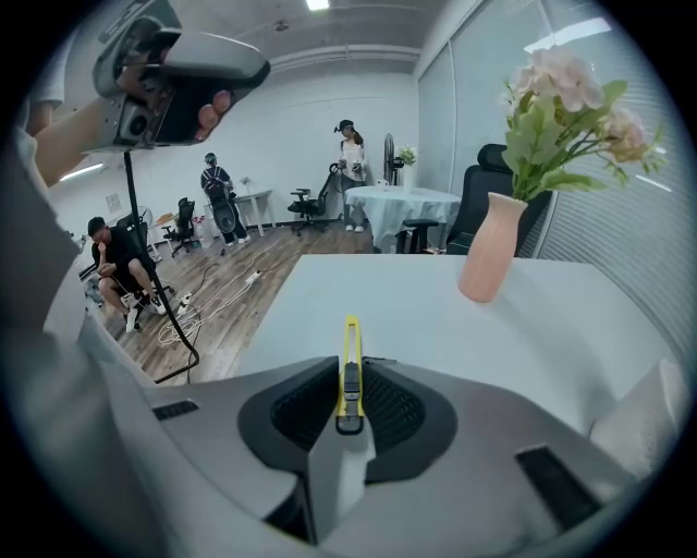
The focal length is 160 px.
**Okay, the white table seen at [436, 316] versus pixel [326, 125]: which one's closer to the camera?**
The white table seen at [436, 316] is the nearer one.

